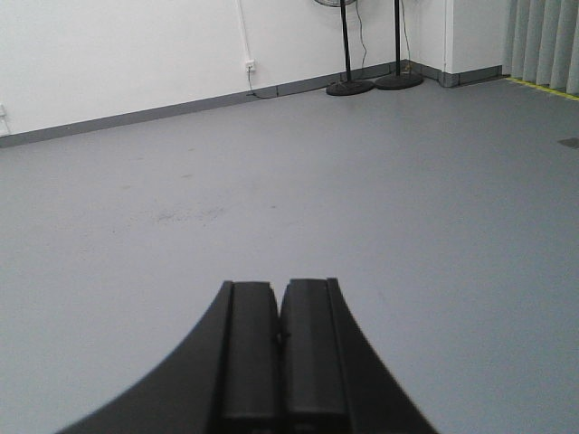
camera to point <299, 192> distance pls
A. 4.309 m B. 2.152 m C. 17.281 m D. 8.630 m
B
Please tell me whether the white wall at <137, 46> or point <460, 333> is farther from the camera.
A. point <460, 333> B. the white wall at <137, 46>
B
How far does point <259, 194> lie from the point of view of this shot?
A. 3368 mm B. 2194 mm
B
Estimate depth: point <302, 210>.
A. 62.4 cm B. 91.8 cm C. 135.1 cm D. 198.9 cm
D
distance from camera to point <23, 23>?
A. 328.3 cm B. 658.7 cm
A
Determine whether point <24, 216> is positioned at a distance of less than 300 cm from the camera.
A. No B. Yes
B
